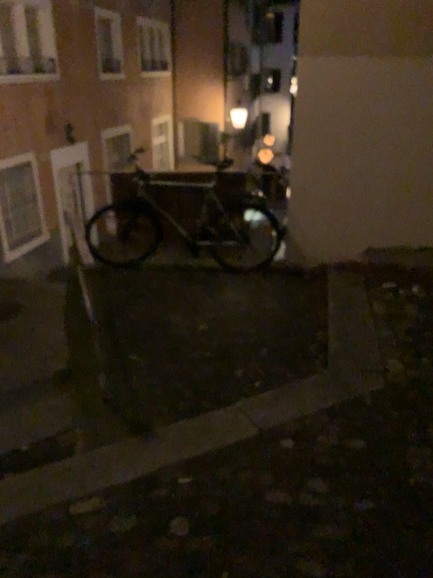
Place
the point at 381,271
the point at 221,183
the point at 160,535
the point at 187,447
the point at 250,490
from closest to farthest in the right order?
1. the point at 160,535
2. the point at 250,490
3. the point at 187,447
4. the point at 381,271
5. the point at 221,183

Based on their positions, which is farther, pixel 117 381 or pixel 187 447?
pixel 117 381

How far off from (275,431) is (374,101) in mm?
2840

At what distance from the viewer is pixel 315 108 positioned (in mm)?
4008

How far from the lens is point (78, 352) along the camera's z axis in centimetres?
325

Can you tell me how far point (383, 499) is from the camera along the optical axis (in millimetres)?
1922

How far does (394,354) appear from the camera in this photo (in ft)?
9.78

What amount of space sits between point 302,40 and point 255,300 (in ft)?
6.84

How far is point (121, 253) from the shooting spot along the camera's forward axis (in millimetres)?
4734

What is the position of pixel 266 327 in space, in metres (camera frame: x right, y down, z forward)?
(0.37, 0.33, 3.57)

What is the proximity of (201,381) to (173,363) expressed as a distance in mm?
281

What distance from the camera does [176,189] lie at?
15.1 feet

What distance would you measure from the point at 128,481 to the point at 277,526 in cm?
66

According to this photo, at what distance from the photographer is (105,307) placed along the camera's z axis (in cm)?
392

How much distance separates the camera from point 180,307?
12.8ft

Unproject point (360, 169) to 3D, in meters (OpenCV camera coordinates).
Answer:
(1.23, -0.96, 4.12)

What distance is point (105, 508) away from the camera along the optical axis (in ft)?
6.33

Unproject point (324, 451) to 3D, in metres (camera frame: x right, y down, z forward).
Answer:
(0.49, 0.76, 2.19)

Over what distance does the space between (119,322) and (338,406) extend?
1829mm

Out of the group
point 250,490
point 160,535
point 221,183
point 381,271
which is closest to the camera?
point 160,535

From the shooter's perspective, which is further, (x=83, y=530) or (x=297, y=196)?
(x=297, y=196)

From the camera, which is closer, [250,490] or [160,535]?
[160,535]

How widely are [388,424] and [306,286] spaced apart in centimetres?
199
